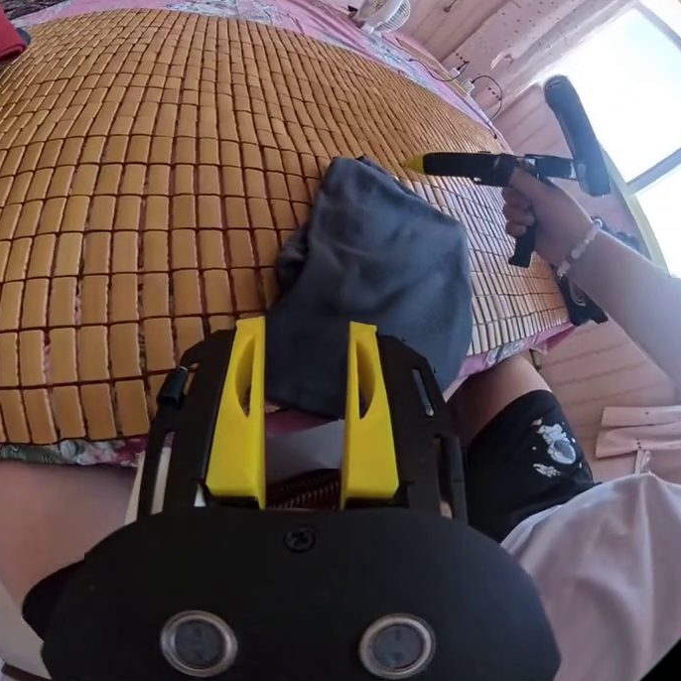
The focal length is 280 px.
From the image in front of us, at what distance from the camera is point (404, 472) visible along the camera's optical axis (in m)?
0.07

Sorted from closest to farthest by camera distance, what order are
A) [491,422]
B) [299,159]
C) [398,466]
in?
[398,466]
[299,159]
[491,422]

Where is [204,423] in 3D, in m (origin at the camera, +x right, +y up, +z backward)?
(-0.038, -0.024, -0.072)

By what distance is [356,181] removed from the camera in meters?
0.26

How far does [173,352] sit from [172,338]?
0.01 m

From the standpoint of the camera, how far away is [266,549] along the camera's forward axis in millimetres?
45

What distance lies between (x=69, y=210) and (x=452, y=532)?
281 mm

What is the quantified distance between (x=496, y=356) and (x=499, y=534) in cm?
25.4

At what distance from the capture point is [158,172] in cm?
17.9

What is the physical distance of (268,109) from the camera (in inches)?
10.60

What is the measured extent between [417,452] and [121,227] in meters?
0.23

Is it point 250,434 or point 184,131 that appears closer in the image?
point 250,434

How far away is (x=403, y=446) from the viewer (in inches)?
2.92

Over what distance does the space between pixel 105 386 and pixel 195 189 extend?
174mm

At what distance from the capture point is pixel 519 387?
381mm

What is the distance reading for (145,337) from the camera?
0.15m

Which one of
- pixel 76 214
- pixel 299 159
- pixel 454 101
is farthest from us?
pixel 454 101

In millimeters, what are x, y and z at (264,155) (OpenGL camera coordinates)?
(-75, 191, -241)

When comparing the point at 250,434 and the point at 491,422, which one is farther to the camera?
the point at 491,422

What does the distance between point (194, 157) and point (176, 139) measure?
0.108 feet

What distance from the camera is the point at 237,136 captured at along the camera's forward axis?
23.2 centimetres

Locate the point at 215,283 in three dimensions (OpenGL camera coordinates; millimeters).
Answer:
(-91, 41, -188)

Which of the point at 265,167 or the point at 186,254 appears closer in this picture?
the point at 186,254
